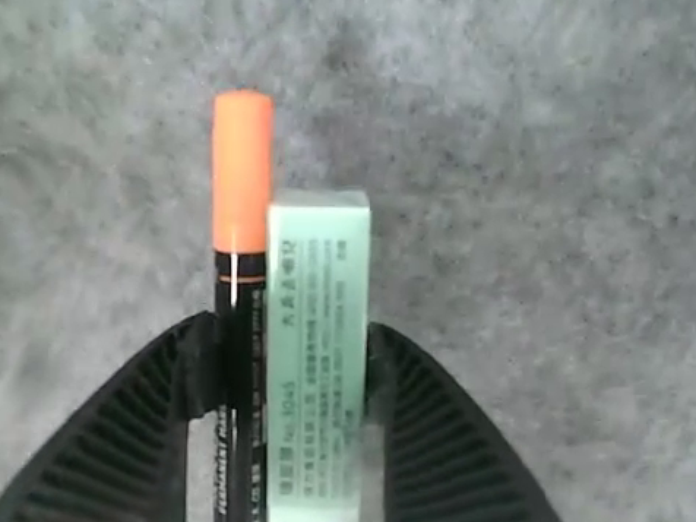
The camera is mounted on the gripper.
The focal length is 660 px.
1. If I'm looking through this camera, how far away is the pen at (x=243, y=161) (inches)?
4 in
2. If I'm looking through this camera, how far away is the carpet at (x=575, y=104) (inches)?
6 in
3. If I'm looking through this camera, how far away is the eraser at (x=319, y=320) (inches)?
5 in
4. If I'm looking through this camera, how far away is the spot at (x=470, y=261) (inches)?
6 in
5. If I'm looking through this camera, how far away is the spot at (x=218, y=274) (inches)?
5 in
6. If I'm looking through this camera, how far away is the spot at (x=222, y=477) (inches)?
5 in
7. distance camera the spot at (x=413, y=401)
[inches]
4 in
8. How far is the spot at (x=198, y=31) from me, looking through this camera (inches)?
5 in
